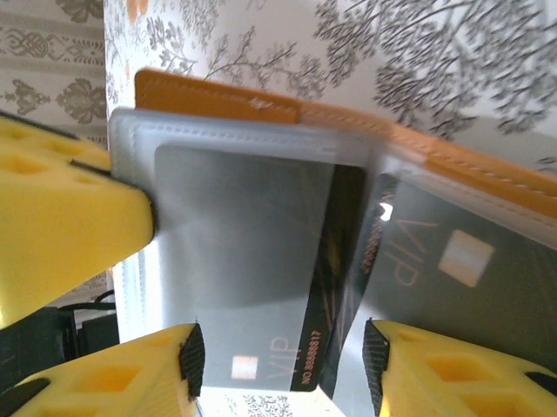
7 cm: is point (168,242) farther than that from the camera? yes
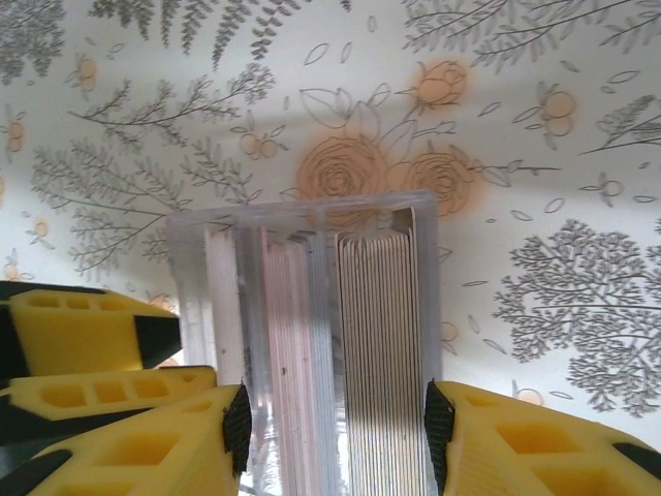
17 cm: is point (300,423) farther than that from the camera? no
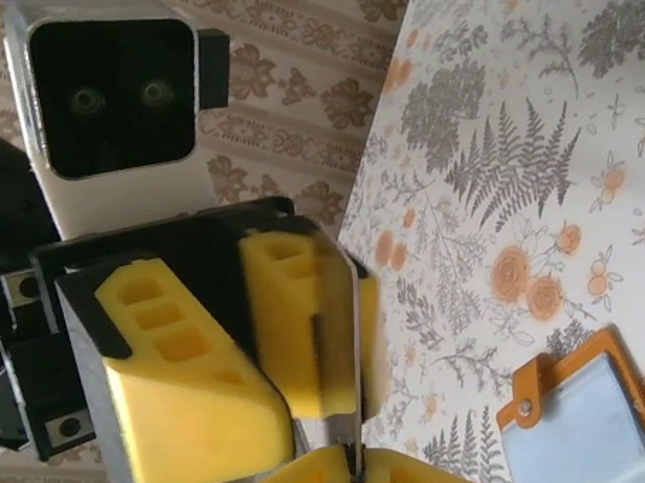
37 cm: is point (425,211) farther than that from the camera? yes
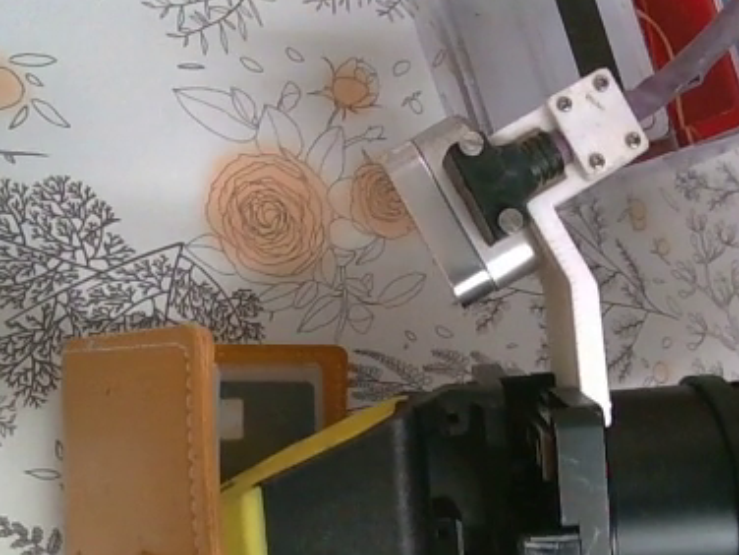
20 cm: is point (572,457) farther than that from the camera? no
